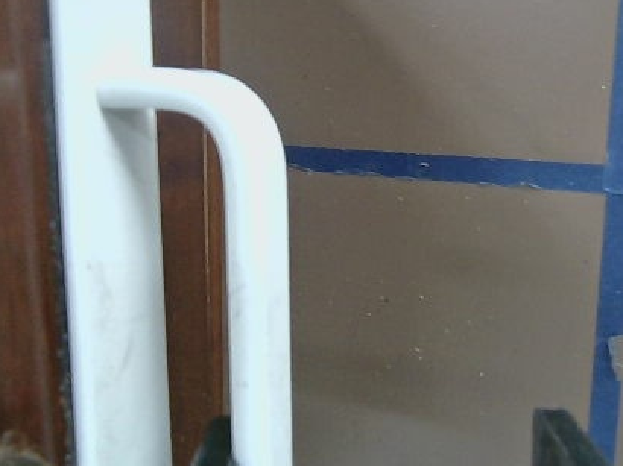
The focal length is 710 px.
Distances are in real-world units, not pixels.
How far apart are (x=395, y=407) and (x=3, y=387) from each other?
0.193m

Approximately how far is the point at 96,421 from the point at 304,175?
167 millimetres

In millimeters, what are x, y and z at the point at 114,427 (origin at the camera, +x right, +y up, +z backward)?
(-37, -37, -137)

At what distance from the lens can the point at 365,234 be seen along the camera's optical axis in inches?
10.93

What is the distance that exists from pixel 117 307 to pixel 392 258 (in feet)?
0.508

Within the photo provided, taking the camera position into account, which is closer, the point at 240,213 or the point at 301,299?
the point at 240,213

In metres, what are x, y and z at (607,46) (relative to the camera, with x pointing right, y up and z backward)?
(0.098, 0.062, -0.227)

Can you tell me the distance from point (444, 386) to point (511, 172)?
0.087 meters

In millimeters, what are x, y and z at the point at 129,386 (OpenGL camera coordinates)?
(-35, -30, -141)

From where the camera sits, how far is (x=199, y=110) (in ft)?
0.388

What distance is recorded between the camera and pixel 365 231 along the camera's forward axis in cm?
27.7

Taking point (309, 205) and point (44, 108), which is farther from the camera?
point (309, 205)

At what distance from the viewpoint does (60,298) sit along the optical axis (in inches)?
4.95

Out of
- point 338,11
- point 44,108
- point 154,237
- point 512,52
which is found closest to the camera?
point 44,108

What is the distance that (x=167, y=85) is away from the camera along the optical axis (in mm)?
119

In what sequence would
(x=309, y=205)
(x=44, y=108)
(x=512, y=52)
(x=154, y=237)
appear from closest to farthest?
(x=44, y=108)
(x=154, y=237)
(x=512, y=52)
(x=309, y=205)

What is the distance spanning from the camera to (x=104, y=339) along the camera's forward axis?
13.3 centimetres

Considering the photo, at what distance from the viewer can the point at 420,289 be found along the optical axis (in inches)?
10.70

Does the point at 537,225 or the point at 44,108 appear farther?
the point at 537,225

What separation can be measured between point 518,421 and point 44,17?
0.717ft

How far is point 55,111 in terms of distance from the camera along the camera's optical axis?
11.9cm

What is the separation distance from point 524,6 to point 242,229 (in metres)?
0.163

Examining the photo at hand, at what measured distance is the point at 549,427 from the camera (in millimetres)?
149
